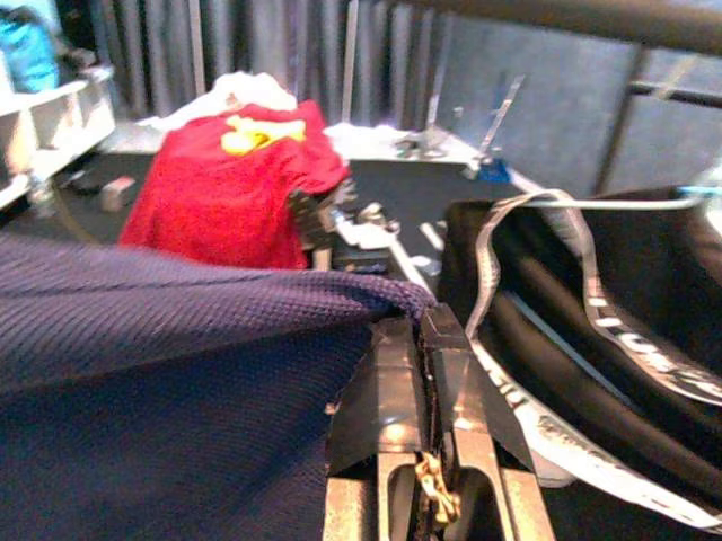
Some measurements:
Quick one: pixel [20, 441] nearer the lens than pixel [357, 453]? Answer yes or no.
no
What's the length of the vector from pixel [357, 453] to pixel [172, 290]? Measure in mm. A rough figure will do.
43
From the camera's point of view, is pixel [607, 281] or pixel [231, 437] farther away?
pixel [607, 281]
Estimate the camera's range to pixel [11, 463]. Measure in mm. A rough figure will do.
95
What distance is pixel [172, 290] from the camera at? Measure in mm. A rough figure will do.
80
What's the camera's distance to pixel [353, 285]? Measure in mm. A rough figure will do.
90
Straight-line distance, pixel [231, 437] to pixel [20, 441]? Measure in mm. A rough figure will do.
42
